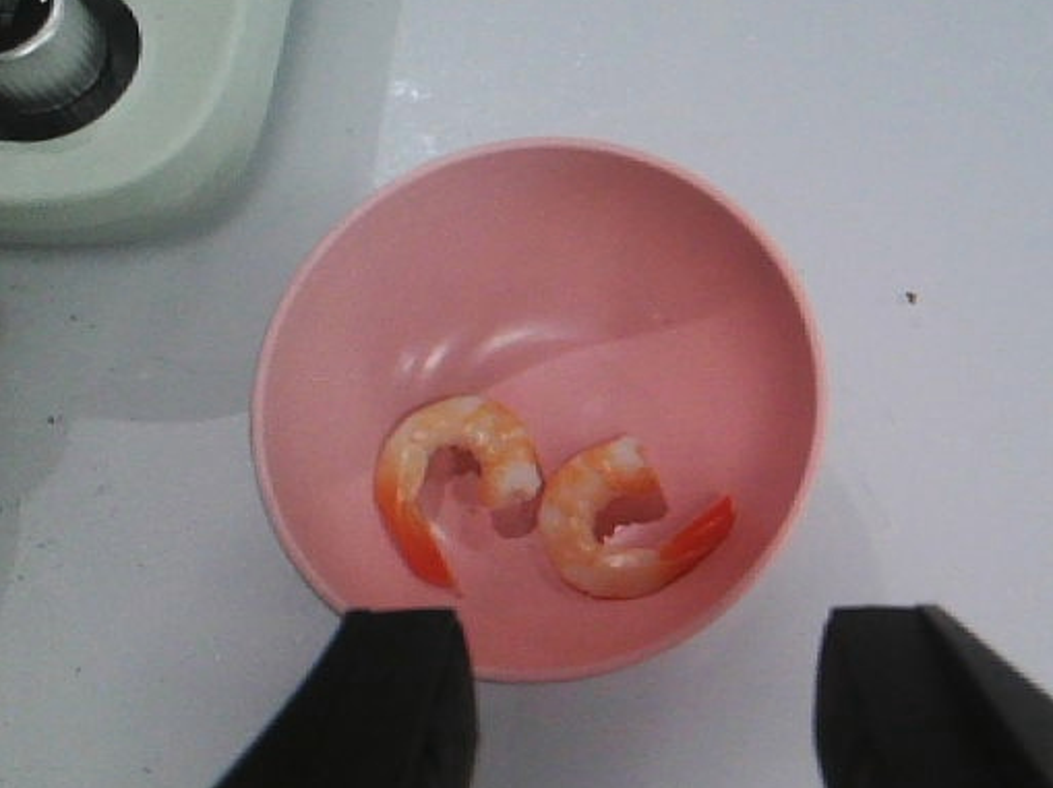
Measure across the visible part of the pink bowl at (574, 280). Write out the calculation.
Physical size ≈ 13.1 cm
Edge pixels: (290, 287), (790, 520)
Apparent size = √((790 - 290)² + (520 - 287)²) = 552 px
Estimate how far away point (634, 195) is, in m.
0.26
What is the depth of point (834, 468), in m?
0.28
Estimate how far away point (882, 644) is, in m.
0.10
